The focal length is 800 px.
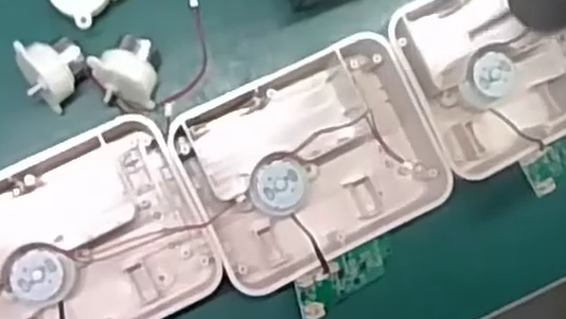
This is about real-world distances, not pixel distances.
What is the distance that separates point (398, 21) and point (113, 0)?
0.504 feet

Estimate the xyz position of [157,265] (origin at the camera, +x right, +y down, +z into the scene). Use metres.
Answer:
(-0.067, 0.057, 0.428)

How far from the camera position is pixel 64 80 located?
0.411 meters

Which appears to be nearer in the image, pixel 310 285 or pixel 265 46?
pixel 310 285

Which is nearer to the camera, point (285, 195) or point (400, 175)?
point (285, 195)

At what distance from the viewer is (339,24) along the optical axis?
0.461 meters

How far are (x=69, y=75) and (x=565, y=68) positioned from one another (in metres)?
0.279

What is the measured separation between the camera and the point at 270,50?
453 millimetres

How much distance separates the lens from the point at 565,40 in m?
0.459

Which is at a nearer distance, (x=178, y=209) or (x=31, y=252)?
(x=31, y=252)

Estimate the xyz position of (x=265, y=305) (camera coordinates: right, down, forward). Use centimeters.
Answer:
(-1.1, 9.0, 49.5)

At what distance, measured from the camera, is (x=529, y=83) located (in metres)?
0.464

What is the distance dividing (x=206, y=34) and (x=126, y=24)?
44 mm

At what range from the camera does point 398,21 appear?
414 mm

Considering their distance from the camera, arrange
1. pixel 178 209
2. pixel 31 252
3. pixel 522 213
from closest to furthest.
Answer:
pixel 31 252 < pixel 178 209 < pixel 522 213

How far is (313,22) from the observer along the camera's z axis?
458 mm

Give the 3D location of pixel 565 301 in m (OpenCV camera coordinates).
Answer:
(0.433, 0.217, 1.220)

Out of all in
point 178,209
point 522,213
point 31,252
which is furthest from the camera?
point 522,213

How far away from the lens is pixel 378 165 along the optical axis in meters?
0.446

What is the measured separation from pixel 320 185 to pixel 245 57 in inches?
3.32

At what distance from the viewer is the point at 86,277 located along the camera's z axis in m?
0.429

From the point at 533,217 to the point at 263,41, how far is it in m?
0.201
